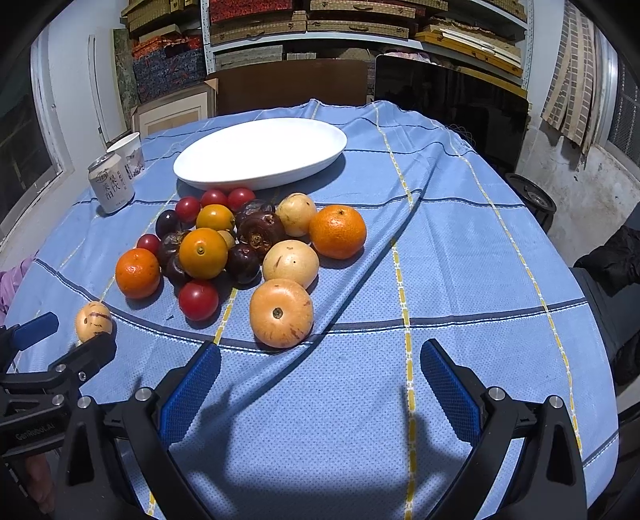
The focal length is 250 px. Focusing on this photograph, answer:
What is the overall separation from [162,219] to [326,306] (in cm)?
18.6

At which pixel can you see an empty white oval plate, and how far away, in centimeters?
(260, 154), 34.6 centimeters

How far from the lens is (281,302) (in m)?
0.147

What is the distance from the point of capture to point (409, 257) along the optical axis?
0.694ft

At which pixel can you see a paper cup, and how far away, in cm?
[129,147], 29.2 cm

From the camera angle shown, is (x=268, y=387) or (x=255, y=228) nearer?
(x=268, y=387)

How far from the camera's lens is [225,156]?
0.347 metres

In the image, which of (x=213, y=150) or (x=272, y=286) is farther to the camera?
(x=213, y=150)

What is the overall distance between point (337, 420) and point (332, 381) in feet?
0.084

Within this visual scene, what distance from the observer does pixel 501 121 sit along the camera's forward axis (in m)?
1.090

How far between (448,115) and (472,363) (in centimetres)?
290.6

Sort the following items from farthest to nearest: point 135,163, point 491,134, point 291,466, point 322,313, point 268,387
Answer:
point 491,134, point 135,163, point 322,313, point 268,387, point 291,466

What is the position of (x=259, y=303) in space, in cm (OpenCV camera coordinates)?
(-3.9, 1.9, 14.9)

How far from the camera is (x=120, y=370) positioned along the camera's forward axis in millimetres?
136

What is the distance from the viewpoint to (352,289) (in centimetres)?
17.7

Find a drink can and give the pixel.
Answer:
[111,182]

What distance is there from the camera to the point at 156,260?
18.2cm

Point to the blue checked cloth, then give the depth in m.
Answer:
(459, 260), 0.208 m

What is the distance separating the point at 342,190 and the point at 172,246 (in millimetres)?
198

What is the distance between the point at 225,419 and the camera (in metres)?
0.125

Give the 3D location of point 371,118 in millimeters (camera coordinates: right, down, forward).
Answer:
(114, -352, 474)
